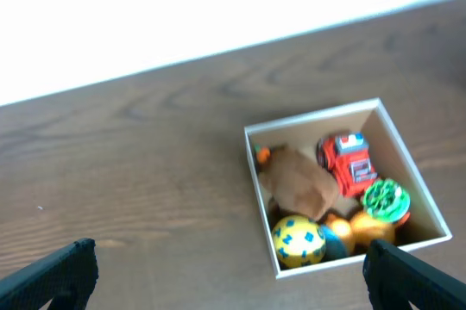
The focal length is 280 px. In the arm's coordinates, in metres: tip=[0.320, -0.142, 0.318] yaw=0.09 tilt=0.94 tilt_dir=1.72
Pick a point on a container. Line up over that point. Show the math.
Container: at (361, 116)
Where the gripper would land: (246, 290)
Offset right in the picture: about 0.169 m
Offset up in the picture: about 0.218 m
Picture right, in the arm's axes = (cos(yaw), sin(yaw)) = (cos(0.09), sin(0.09)) = (0.996, 0.090)
Picture up, in the arm's axes = (-sin(yaw), cos(yaw)) = (-0.090, 0.996)
Move = offset right * picture right + offset up * picture up = 0.169 * (0.996, 0.090) + 0.218 * (-0.090, 0.996) = (0.149, 0.232) m
New position = tip + move = (0.320, -0.142) + (0.149, 0.232) = (0.469, 0.090) m
Distance to move = sqrt(0.149^2 + 0.232^2) = 0.276 m
Lined up already (within 0.02 m)? 0.276 >= 0.02, so no
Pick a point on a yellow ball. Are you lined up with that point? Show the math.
Yellow ball: at (298, 233)
Where the gripper would land: (246, 290)
Offset right in the picture: about 0.063 m
Offset up in the picture: about 0.058 m
Picture right, in the arm's axes = (cos(yaw), sin(yaw)) = (cos(0.09), sin(0.09)) = (0.996, 0.090)
Picture up, in the arm's axes = (-sin(yaw), cos(yaw)) = (-0.090, 0.996)
Move = offset right * picture right + offset up * picture up = 0.063 * (0.996, 0.090) + 0.058 * (-0.090, 0.996) = (0.058, 0.063) m
New position = tip + move = (0.320, -0.142) + (0.058, 0.063) = (0.378, -0.079) m
Distance to move = sqrt(0.058^2 + 0.063^2) = 0.086 m
Lined up (within 0.02 m)? 0.086 >= 0.02, so no
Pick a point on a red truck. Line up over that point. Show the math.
Red truck: at (342, 150)
Where the gripper would land: (246, 290)
Offset right in the picture: about 0.137 m
Offset up in the picture: about 0.170 m
Picture right, in the arm's axes = (cos(yaw), sin(yaw)) = (cos(0.09), sin(0.09)) = (0.996, 0.090)
Picture up, in the arm's axes = (-sin(yaw), cos(yaw)) = (-0.090, 0.996)
Move = offset right * picture right + offset up * picture up = 0.137 * (0.996, 0.090) + 0.170 * (-0.090, 0.996) = (0.121, 0.182) m
New position = tip + move = (0.320, -0.142) + (0.121, 0.182) = (0.441, 0.040) m
Distance to move = sqrt(0.121^2 + 0.182^2) = 0.219 m
Lined up already (within 0.02 m)? 0.219 >= 0.02, so no
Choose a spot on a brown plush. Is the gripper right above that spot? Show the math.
Brown plush: at (302, 185)
Where the gripper would land: (246, 290)
Offset right in the picture: about 0.075 m
Offset up in the picture: about 0.116 m
Picture right, in the arm's axes = (cos(yaw), sin(yaw)) = (cos(0.09), sin(0.09)) = (0.996, 0.090)
Picture up, in the arm's axes = (-sin(yaw), cos(yaw)) = (-0.090, 0.996)
Move = offset right * picture right + offset up * picture up = 0.075 * (0.996, 0.090) + 0.116 * (-0.090, 0.996) = (0.064, 0.122) m
New position = tip + move = (0.320, -0.142) + (0.064, 0.122) = (0.384, -0.020) m
Distance to move = sqrt(0.064^2 + 0.122^2) = 0.138 m
Lined up (within 0.02 m)? 0.138 >= 0.02, so no
